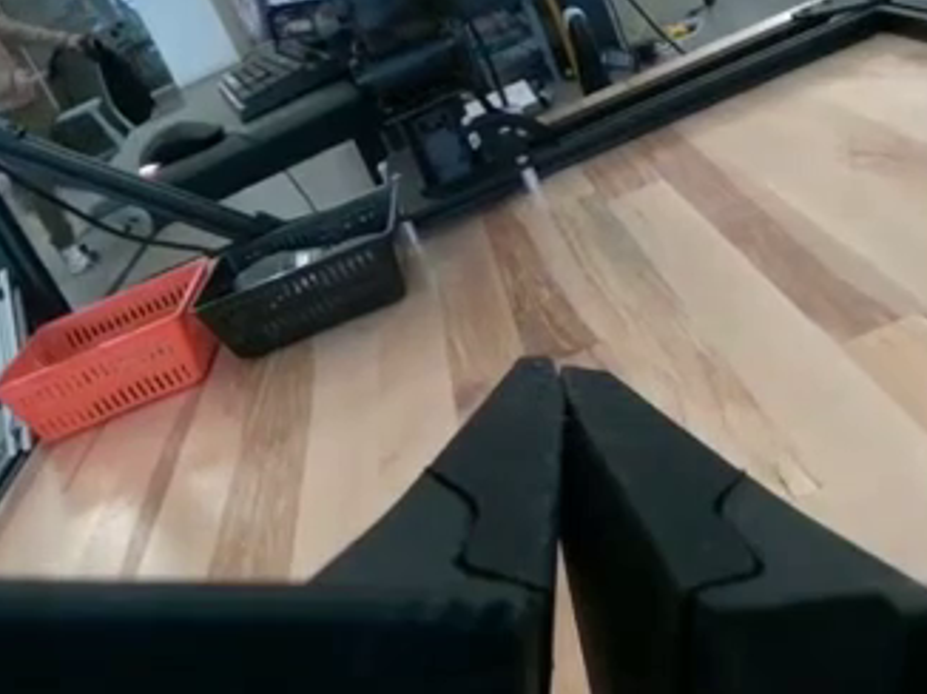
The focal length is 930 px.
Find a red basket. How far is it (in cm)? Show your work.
Position in the image: (123, 351)
Edge pixels: (6, 404), (197, 322)
Size in the image = √((197 - 6)² + (404 - 322)²) = 208 px
True size ≈ 14.5 cm
Distance from the camera = focal length · true size / size in the image = 930 · 14.5 / 208 = 64.8 cm
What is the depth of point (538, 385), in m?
0.096
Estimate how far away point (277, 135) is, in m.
1.133
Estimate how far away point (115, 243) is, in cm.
80.3
